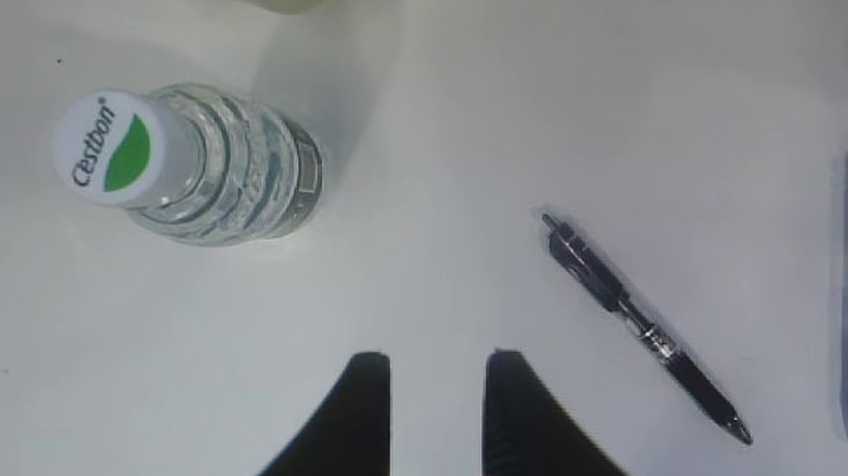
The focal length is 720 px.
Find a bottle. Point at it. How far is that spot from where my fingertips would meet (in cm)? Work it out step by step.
Where the fingertips would meet: at (437, 405), depth ≈ 12.0 cm
Bottle: at (232, 172), depth ≈ 23.2 cm
Ahead = object depth - fingertip depth = 23.2 - 12.0 = 11.2 cm
Right of the fingertips ≈ -6.3 cm
Down from the fingertips ≈ -4.5 cm
Distance = √(ahead² + right² + down²) = √(11.2² + (-6.3)² + (-4.5)²) = 13.6 cm
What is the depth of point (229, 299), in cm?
37.4
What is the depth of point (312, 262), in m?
0.37
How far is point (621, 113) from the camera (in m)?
0.36
